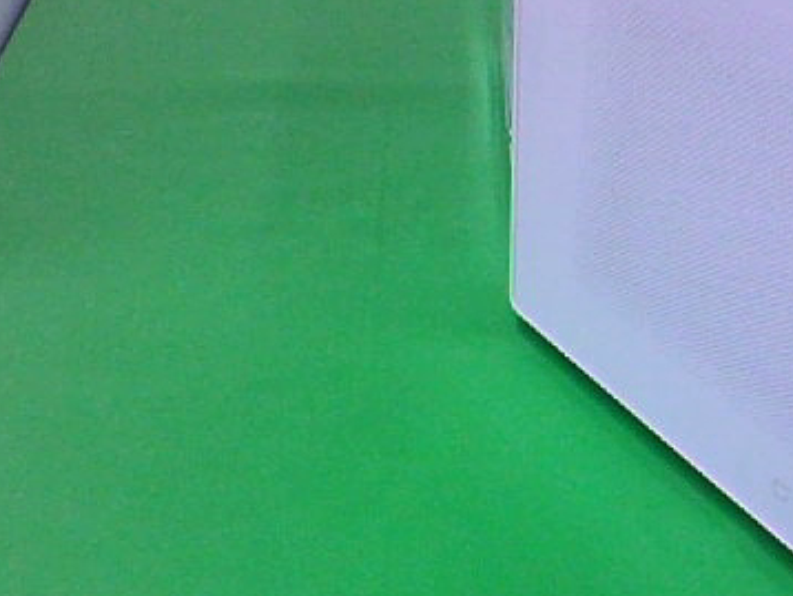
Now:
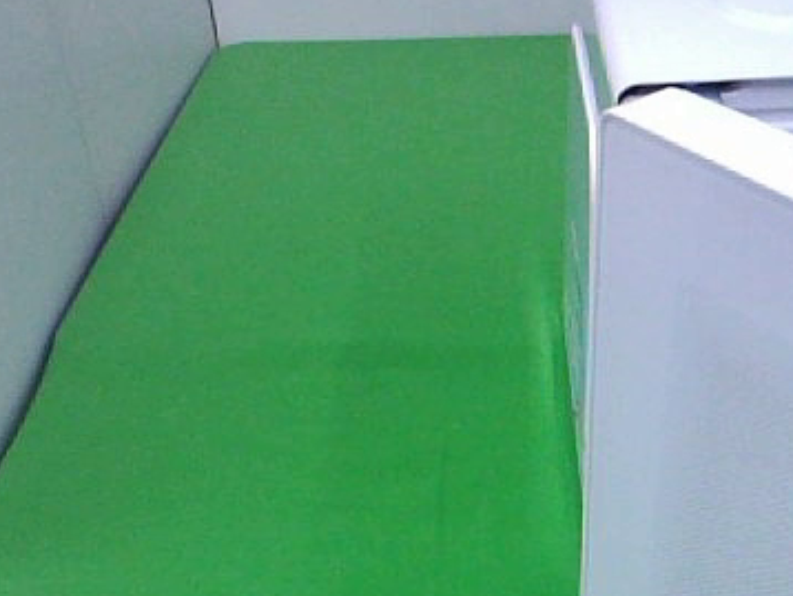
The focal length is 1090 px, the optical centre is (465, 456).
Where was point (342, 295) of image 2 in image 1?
[280, 37]
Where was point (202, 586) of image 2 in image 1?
[151, 296]
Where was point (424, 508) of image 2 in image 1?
[363, 228]
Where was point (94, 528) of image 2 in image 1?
[42, 248]
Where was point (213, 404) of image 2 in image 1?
[154, 137]
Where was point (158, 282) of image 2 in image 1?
[93, 25]
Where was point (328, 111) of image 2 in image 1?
out of view
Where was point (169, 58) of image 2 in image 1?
out of view
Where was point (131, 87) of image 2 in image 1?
out of view
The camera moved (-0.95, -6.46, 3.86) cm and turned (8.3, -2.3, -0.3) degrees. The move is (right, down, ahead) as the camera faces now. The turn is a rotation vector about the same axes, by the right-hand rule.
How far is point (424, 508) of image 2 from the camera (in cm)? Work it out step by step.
Match in image 1: (363, 228)
Lens distortion: small
Without the rotation = (363, 228) rotated by (-8.3, 2.3, 0.3) degrees = (409, 389)
Parallax in y = 389 - 508 = -119 px
Pixels from centre = 389 - 456 = -67 px
Depth = (focal length * move down - pixels from centre * move ahead) / parallax = (1090 * (-6.46) - (-67) * 3.86) / (-119) = (-7041.4 - (-258.62)) / (-119) = -6782.78 / (-119) = 57.0 cm
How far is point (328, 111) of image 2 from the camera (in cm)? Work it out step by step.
Match in image 1: out of view, so can't triangulate
Estimated depth: about 100.8 cm
